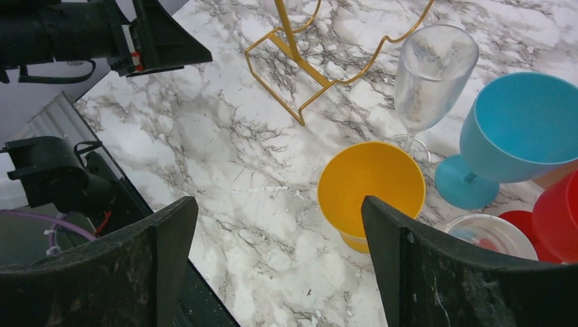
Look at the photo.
**Question:** How far and in which direction is the blue plastic goblet from the gripper's fingertips? Give it as x, y, z in m using camera axes x right, y down, z forward.
**Answer:** (0.225, -0.046, 0.132)

**Question:** If the gripper had to move its fingertip point to the red cup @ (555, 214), what x, y, z displacement in m along the camera axes (x right, y down, z forward) would that be?
**Answer:** (0.204, 0.018, 0.070)

